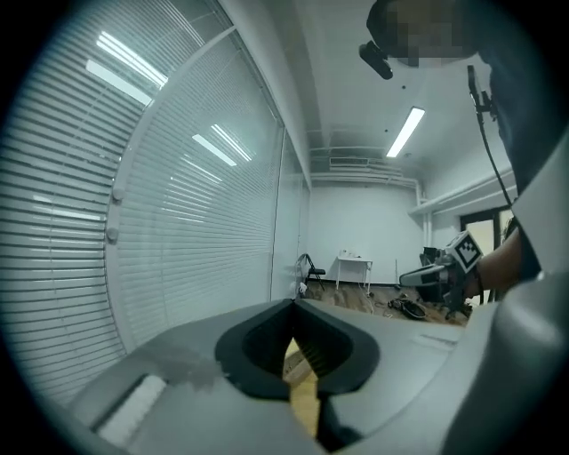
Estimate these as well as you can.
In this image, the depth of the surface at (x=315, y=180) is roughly 127.2 inches.
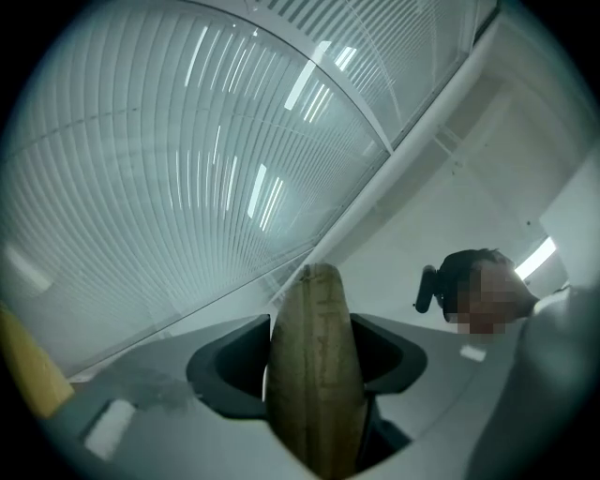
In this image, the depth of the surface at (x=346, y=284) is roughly 101.8 inches.
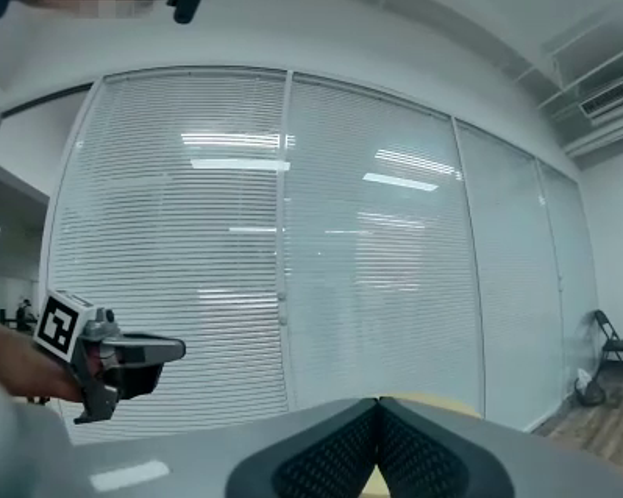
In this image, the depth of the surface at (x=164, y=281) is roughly 37.0 inches.
